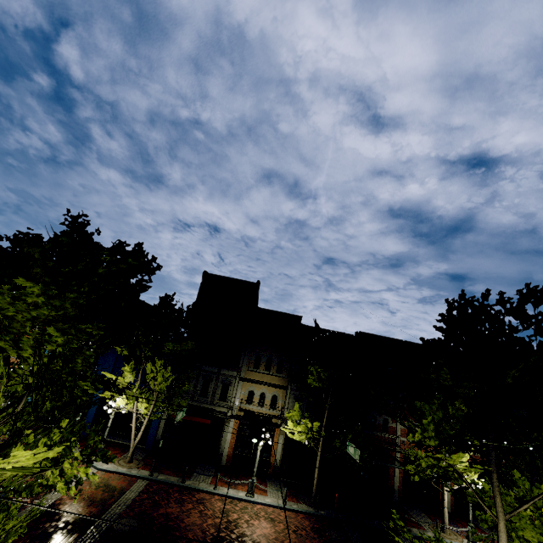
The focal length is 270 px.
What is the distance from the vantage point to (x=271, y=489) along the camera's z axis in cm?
1664

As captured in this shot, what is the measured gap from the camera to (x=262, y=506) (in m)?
16.0

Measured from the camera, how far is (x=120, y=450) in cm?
1914

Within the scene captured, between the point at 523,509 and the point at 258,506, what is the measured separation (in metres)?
14.6

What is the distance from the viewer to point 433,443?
625 centimetres

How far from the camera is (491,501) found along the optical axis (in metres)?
8.30

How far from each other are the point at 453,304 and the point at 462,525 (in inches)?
772

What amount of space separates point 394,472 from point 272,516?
36.9 ft

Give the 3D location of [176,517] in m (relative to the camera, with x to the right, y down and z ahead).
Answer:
(-4.67, 12.13, 13.41)

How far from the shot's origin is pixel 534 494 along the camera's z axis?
21.0 ft

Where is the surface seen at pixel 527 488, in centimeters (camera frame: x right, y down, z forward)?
(609, 516, 647)

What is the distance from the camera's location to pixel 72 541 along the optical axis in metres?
10.6

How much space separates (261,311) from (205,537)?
14.9 meters

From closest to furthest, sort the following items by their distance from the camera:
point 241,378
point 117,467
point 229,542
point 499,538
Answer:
point 499,538 < point 229,542 < point 117,467 < point 241,378

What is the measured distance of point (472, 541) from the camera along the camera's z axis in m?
16.5

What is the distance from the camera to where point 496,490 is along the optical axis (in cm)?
625

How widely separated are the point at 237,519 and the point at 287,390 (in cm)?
917

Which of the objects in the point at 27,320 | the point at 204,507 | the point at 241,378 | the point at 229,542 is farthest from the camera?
the point at 241,378

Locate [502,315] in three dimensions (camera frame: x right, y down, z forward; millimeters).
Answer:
(6413, 1212, 7531)

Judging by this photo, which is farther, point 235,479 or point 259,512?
point 235,479

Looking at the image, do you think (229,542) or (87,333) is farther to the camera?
(229,542)

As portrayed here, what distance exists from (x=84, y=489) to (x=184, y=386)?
22.4ft

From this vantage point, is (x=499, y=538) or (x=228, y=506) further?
(x=228, y=506)
